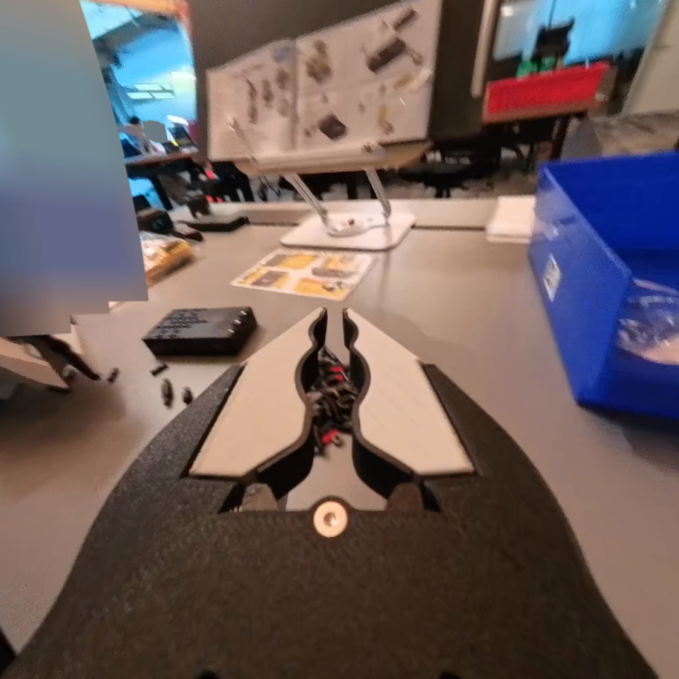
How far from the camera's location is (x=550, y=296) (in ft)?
0.895

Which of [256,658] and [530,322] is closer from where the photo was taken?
[256,658]

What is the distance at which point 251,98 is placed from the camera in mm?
426

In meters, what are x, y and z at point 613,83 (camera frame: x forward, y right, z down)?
(4.451, 4.279, -3.992)

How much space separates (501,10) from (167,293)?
51.3cm

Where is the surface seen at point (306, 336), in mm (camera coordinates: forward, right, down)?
(111, -13, -1)

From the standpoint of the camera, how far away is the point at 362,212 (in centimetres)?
61.4

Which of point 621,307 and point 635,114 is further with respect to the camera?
point 635,114

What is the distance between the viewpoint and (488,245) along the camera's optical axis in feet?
1.355

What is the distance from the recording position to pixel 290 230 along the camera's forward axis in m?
0.591

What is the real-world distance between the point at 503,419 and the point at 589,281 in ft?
0.344

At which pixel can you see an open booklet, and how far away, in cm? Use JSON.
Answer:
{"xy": [316, 99], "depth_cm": 37.8}

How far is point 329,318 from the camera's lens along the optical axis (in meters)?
0.327

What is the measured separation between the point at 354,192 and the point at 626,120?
216.70 inches

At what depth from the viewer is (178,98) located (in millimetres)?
4898

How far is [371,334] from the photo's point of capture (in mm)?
113

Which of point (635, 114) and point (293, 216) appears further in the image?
point (635, 114)

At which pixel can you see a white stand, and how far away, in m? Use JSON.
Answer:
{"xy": [349, 231], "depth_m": 0.511}

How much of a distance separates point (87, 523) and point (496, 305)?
15.02 inches

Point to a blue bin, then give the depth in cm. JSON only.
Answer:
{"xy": [606, 294], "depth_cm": 15.8}

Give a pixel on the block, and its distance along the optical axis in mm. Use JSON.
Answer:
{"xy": [202, 330], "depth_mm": 298}
